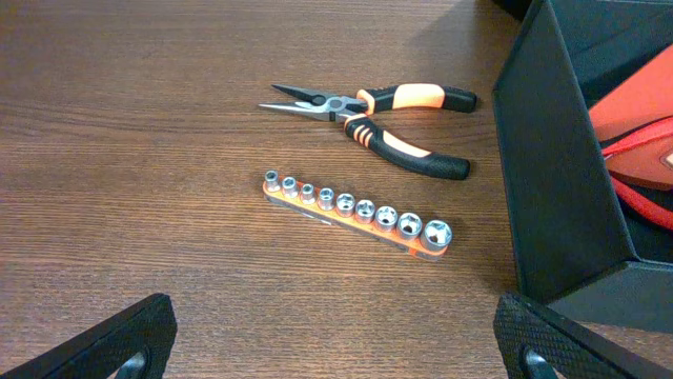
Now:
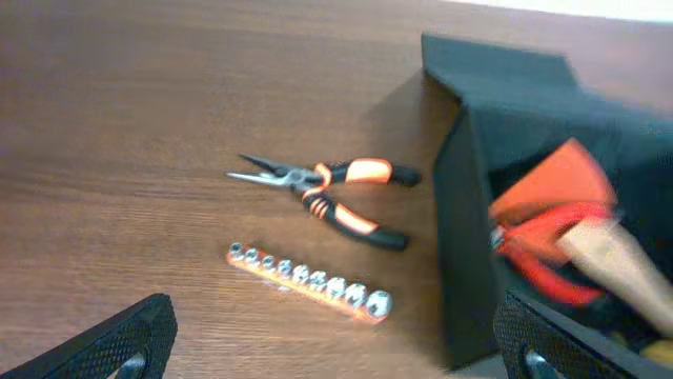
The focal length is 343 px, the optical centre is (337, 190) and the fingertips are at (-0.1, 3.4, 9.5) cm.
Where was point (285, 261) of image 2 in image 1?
[326, 189]
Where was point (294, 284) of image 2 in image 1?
[338, 215]
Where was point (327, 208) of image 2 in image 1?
[373, 135]
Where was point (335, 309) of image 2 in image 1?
[385, 242]
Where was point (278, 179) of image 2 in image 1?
[315, 108]
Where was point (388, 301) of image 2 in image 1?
[447, 233]
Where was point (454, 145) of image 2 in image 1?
[525, 55]
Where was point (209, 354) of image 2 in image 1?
[246, 289]
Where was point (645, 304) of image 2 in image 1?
out of view
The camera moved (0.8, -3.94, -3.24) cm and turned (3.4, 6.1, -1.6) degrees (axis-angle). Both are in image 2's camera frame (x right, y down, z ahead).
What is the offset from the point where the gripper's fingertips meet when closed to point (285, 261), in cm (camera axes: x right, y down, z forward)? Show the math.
Same point in image 1: (326, 189)
Lens distortion: small
With the camera's turn undone = (326, 189) rotated by (-3.4, -6.1, 1.6) degrees = (289, 209)
Shift in y = 209 − 261 = -52 px
Pixels from centre = 209 − 190 = 19 px
Depth = (focal length × move down − pixels from centre × move ahead) ÷ shift = (343 × (-3.94) − 19 × (-3.24)) ÷ (-52) = (-1351.42 − (-61.56)) ÷ (-52) = -1289.86 ÷ (-52) = 24.8 cm
Right of the camera = (x − centre x) × depth ÷ focal length = (285 − 337) × 24.8 ÷ 343 = -3.8 cm
Down from the camera = (y − centre y) × depth ÷ focal length = (261 − 190) × 24.8 ÷ 343 = 5.1 cm
Offset = (right, down, depth) − fingertips = (-3.8, 5.1, 24.8) − (-0.1, 3.4, 9.5) = (-3.7, 1.7, 15.3) cm
Between the fingers? no
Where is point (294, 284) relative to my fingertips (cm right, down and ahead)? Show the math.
Same point in image 1: (338, 215)
Lens distortion: small
With the camera's turn undone = (338, 215) rotated by (-3.4, -6.1, 1.6) degrees = (300, 235)
Shift in y = 235 − 284 = -49 px
Pixels from centre = 235 − 190 = 45 px
Depth = (focal length × move down − pixels from centre × move ahead) ÷ shift = (343 × (-3.94) − 45 × (-3.24)) ÷ (-49) = (-1351.42 − (-145.8)) ÷ (-49) = -1205.62 ÷ (-49) = 24.6 cm
Right of the camera = (x − centre x) × depth ÷ focal length = (294 − 337) × 24.6 ÷ 343 = -3.1 cm
Down from the camera = (y − centre y) × depth ÷ focal length = (284 − 190) × 24.6 ÷ 343 = 6.7 cm
Offset = (right, down, depth) − fingertips = (-3.1, 6.7, 24.6) − (-0.1, 3.4, 9.5) = (-3.0, 3.3, 15.1) cm
Between the fingers? no
